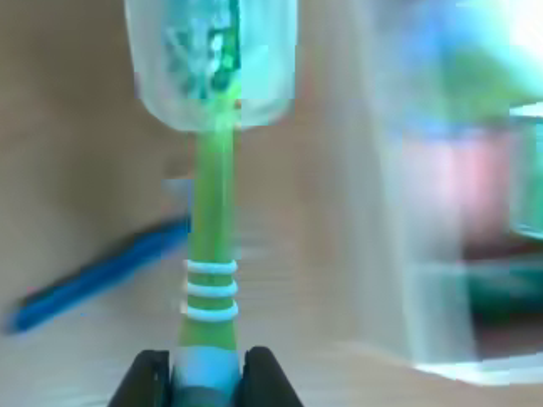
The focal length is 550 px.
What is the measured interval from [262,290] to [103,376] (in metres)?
0.092

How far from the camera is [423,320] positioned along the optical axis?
314 millimetres

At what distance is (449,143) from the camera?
33.0 centimetres

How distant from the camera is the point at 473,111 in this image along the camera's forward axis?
330 mm

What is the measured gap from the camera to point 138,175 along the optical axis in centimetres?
28.2

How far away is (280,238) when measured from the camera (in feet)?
0.979

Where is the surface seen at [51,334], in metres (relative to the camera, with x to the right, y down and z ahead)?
(-0.110, 0.065, 0.260)

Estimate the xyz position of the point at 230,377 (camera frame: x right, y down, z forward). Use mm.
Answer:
(-6, 26, 83)

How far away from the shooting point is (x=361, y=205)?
31.3 cm

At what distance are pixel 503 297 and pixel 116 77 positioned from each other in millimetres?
246

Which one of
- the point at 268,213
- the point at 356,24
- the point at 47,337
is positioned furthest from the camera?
the point at 356,24

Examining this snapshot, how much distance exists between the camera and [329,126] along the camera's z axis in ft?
1.031

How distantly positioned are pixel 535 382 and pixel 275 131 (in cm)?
20.1

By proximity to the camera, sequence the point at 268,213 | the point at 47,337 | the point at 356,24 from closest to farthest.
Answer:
the point at 47,337 < the point at 268,213 < the point at 356,24

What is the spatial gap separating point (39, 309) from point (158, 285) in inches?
2.38

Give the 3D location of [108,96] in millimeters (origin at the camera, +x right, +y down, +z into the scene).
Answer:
(-88, -58, 283)

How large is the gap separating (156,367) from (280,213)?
0.216 meters

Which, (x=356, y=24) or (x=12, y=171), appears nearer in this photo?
(x=12, y=171)

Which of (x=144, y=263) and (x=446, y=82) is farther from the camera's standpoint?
(x=446, y=82)

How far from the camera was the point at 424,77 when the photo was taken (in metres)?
0.331

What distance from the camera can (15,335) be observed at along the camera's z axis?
0.836 ft

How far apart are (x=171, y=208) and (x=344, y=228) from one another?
96 millimetres
